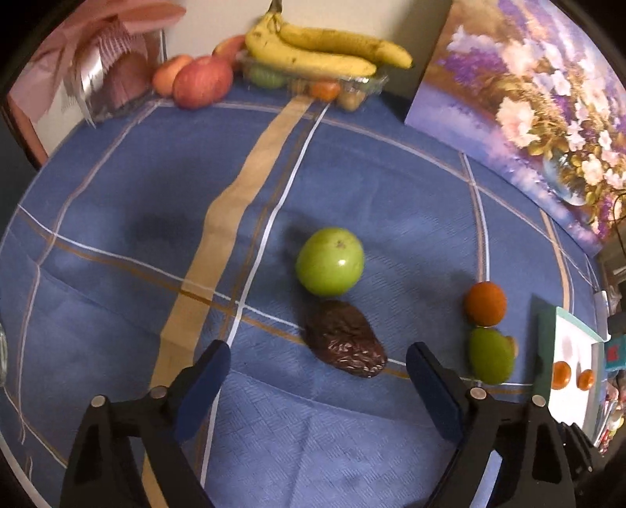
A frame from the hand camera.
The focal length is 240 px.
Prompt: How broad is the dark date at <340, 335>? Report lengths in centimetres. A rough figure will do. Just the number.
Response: 3

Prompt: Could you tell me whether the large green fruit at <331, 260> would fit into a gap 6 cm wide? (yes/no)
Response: Yes

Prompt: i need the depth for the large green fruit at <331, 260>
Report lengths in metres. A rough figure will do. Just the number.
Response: 0.12

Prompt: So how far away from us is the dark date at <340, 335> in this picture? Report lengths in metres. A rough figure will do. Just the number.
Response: 0.13

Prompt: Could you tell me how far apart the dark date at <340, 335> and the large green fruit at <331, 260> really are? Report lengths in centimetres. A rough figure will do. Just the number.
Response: 4

